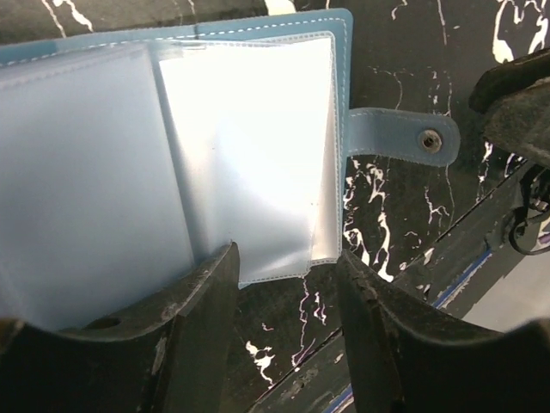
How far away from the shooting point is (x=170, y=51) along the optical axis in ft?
0.368

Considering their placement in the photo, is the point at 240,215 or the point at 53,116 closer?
the point at 53,116

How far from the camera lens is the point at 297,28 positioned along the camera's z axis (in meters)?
0.121

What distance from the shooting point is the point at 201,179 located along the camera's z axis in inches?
5.28

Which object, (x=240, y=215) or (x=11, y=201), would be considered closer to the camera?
(x=11, y=201)

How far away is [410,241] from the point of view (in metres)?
0.235

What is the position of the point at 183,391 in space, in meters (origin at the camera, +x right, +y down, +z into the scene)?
(-0.019, 0.038, 0.077)

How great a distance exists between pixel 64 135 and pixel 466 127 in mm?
216

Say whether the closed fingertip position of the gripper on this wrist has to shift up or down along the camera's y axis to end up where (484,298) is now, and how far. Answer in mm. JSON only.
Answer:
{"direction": "down", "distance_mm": 70}

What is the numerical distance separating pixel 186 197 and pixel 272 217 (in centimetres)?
3.8

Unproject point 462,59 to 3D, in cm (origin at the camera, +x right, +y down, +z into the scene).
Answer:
(10.3, -8.0, 19.8)

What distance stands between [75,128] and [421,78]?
15.8cm

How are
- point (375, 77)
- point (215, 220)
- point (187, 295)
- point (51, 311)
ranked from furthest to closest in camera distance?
point (375, 77)
point (215, 220)
point (51, 311)
point (187, 295)

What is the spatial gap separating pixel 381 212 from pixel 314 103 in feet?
0.306

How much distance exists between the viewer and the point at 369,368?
0.274ft

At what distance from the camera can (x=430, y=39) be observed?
0.178m

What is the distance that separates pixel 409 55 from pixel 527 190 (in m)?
0.217

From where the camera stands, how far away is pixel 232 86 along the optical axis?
0.124 m

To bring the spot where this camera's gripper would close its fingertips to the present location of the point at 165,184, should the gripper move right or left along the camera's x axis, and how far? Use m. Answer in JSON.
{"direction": "left", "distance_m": 0.040}

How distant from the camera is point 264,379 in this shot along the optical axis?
7.87 inches

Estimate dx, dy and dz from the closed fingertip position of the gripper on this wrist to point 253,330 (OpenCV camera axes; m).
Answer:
(-0.014, 0.041, 0.032)

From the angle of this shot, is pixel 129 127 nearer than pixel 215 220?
Yes

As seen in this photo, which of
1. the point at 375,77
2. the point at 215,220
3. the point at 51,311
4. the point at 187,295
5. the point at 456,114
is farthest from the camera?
the point at 456,114

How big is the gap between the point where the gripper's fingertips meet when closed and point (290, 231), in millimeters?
14

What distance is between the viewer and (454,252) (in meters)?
0.279

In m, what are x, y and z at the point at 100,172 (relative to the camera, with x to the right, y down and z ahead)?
(-0.051, -0.010, 0.112)

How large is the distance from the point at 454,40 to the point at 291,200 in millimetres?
125
